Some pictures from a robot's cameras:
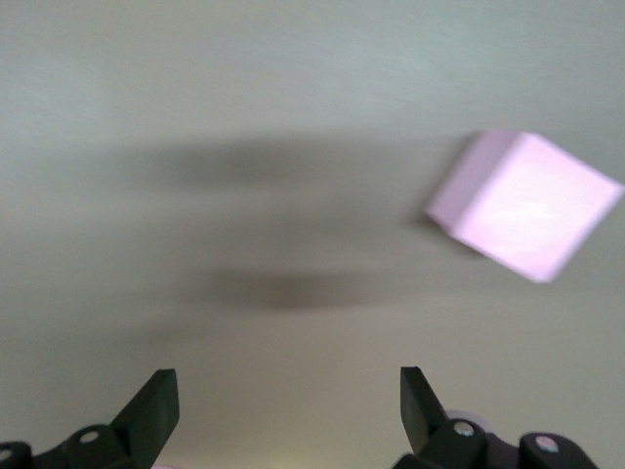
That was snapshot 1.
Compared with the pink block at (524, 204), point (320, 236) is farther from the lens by 7.2 cm.
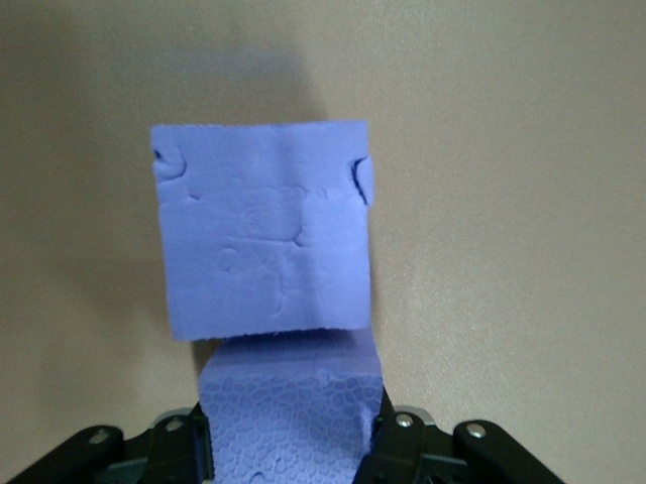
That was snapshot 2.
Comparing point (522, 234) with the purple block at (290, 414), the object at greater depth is point (522, 234).
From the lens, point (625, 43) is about 16.3 cm away.
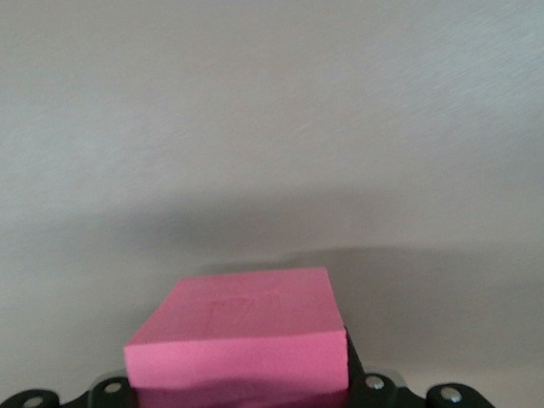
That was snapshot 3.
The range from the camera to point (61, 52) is 22.4 cm.
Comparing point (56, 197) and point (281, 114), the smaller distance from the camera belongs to point (281, 114).
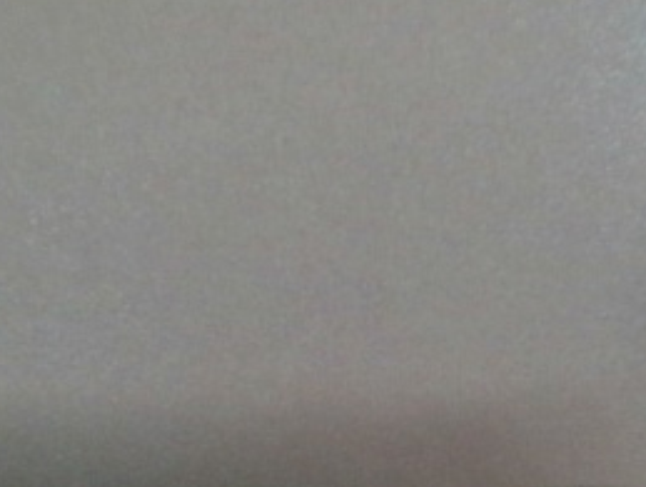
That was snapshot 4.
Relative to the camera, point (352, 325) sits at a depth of 17.9 cm.
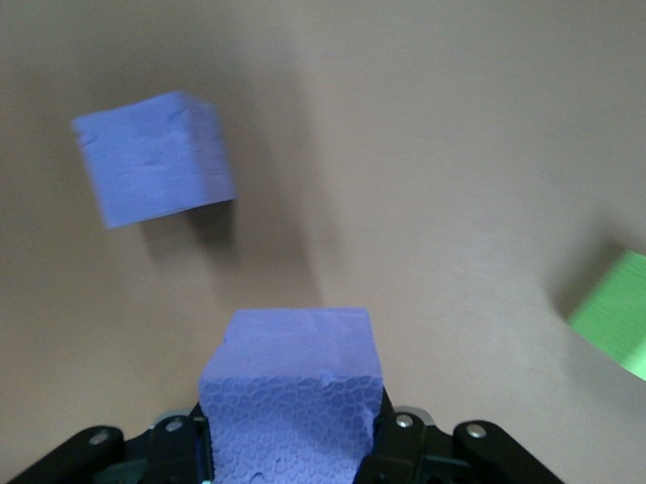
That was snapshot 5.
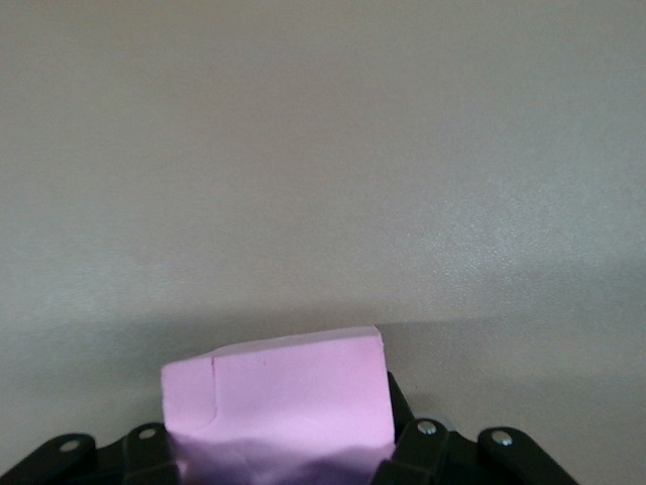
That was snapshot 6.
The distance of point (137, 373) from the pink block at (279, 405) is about 11.3 cm.
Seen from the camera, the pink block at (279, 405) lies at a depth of 10.7 cm.
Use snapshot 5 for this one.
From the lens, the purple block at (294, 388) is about 12.8 cm away.
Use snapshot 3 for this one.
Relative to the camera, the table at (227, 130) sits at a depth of 21.1 cm.
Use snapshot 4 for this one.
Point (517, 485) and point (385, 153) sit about 6.5 cm from each other.
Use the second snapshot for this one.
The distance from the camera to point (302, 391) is 11.2 cm.
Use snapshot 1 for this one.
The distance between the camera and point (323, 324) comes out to 28.6 cm.
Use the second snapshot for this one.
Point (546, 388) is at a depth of 18.1 cm.
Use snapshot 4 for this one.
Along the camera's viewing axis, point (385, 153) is 17.9 cm out.
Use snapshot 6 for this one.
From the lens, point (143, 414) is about 18.4 cm away.
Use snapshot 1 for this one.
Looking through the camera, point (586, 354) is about 28.3 cm away.
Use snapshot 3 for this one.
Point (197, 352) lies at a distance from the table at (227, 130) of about 12.8 cm.
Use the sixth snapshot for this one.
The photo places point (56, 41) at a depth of 20.8 cm.
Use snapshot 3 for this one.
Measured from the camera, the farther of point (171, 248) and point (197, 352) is point (171, 248).
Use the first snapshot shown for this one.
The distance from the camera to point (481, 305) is 27.5 cm.
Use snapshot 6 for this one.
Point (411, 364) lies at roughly 17.8 cm from the camera.
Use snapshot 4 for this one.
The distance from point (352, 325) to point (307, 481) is 3.0 cm.
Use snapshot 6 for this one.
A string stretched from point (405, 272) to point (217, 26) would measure 16.0 cm.
